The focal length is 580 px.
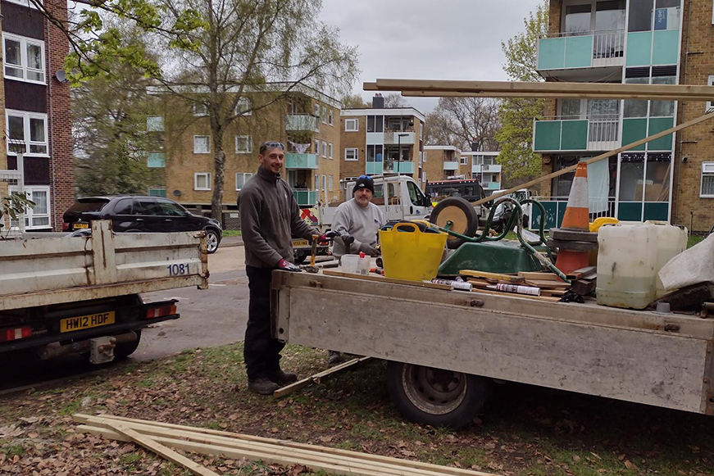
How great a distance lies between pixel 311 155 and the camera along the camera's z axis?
44469 millimetres

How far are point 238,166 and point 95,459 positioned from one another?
38.5m

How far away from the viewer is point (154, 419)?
432 cm

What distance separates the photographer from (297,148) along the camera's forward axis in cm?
4188

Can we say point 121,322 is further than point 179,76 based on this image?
No

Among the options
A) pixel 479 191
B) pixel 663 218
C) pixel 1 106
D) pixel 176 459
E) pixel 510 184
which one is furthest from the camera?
pixel 510 184

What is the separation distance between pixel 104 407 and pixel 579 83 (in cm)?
422

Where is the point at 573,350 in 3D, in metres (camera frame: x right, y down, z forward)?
(1.25, 0.65, 3.37)

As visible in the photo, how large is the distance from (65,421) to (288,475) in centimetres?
187

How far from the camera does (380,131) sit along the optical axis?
61.5m

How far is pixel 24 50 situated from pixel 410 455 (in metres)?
25.5

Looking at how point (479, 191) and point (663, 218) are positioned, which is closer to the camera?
point (663, 218)

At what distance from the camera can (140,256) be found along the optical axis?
5746 millimetres

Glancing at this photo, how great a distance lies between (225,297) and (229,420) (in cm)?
620

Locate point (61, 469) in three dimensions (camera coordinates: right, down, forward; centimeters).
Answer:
(-172, 135, 340)

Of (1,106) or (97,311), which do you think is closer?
(97,311)

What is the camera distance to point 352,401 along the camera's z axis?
15.1 feet

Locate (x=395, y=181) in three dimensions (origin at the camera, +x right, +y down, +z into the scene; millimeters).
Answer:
(1225, -1799, 18562)

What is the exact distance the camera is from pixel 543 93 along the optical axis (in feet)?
12.9

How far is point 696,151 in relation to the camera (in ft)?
74.1

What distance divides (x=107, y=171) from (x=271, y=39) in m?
10.4

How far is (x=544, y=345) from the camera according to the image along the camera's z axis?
3.43 m

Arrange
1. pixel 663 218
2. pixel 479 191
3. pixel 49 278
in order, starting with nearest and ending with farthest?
1. pixel 49 278
2. pixel 663 218
3. pixel 479 191
